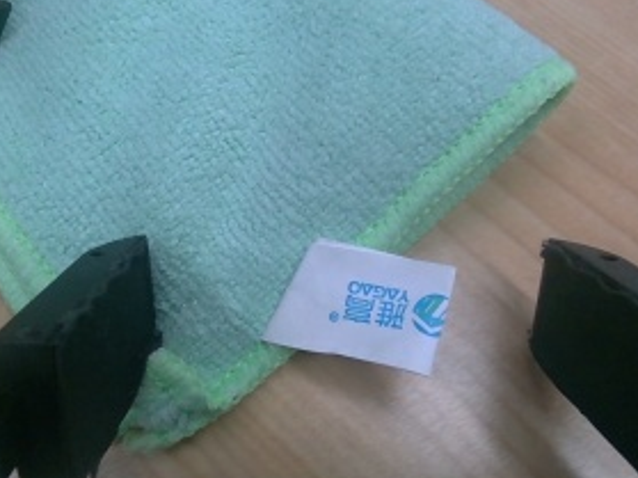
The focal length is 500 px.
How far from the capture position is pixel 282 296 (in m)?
0.09

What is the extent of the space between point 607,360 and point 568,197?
0.06 m

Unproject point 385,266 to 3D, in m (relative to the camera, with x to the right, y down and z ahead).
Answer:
(0.011, 0.005, 0.086)

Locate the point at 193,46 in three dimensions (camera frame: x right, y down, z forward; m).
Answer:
(-0.027, -0.041, 0.106)

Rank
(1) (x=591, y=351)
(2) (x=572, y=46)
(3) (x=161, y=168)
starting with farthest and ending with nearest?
1. (2) (x=572, y=46)
2. (3) (x=161, y=168)
3. (1) (x=591, y=351)

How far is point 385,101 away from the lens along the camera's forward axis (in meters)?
0.10

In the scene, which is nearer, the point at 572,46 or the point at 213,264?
the point at 213,264

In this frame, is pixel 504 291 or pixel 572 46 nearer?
pixel 504 291

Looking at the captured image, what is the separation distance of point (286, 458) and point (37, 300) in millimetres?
54

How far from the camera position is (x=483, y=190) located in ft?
0.39

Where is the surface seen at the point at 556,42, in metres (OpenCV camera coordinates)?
(0.066, -0.055, 0.140)

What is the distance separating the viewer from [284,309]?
0.290 feet

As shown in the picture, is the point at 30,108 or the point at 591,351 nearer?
the point at 591,351

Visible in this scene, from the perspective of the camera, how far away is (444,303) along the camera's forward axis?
83 millimetres

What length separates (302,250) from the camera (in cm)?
9.2

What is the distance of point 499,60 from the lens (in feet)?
0.31

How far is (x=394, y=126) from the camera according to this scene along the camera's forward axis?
0.10m

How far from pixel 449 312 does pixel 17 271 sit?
0.289ft

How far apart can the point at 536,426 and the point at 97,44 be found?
0.403 feet

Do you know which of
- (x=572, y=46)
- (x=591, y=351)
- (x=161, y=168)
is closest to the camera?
(x=591, y=351)

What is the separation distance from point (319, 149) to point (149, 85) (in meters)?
0.04

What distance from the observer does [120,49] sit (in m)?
0.11
